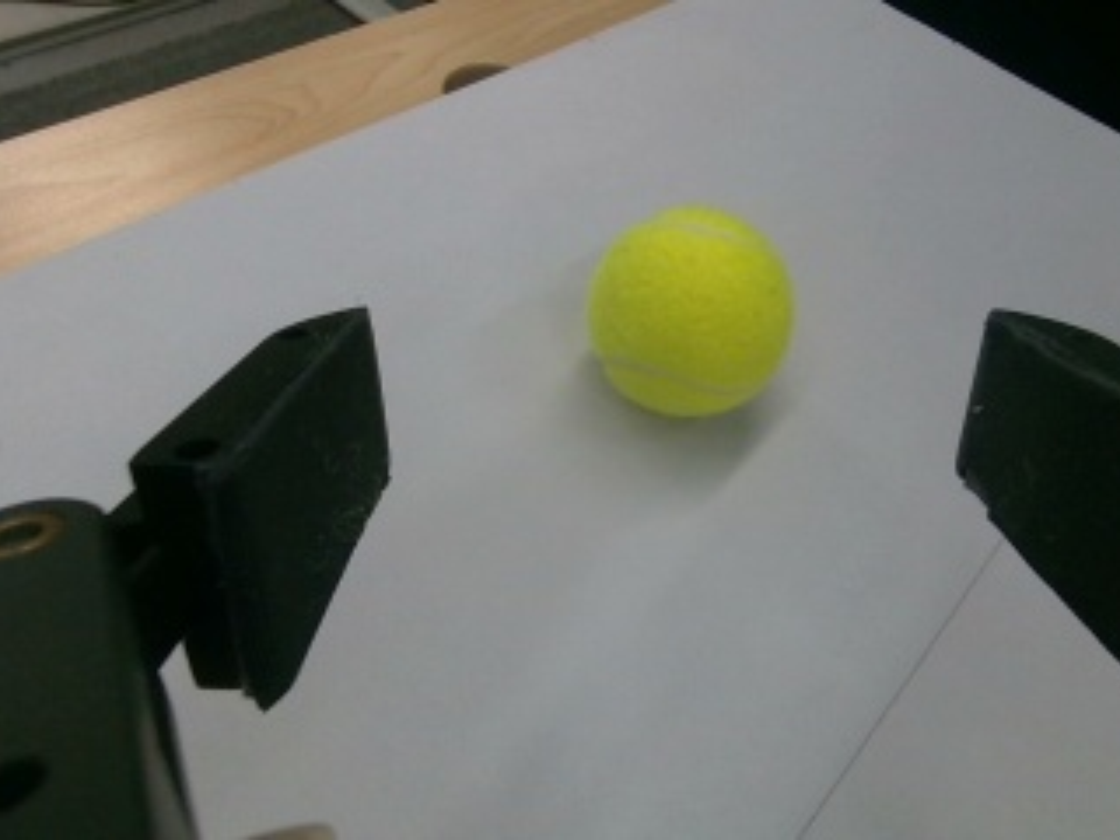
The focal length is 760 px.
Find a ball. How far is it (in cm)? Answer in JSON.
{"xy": [691, 313], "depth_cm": 21.7}
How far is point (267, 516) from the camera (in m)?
0.074
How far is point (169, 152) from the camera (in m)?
0.334
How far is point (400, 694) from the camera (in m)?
0.198
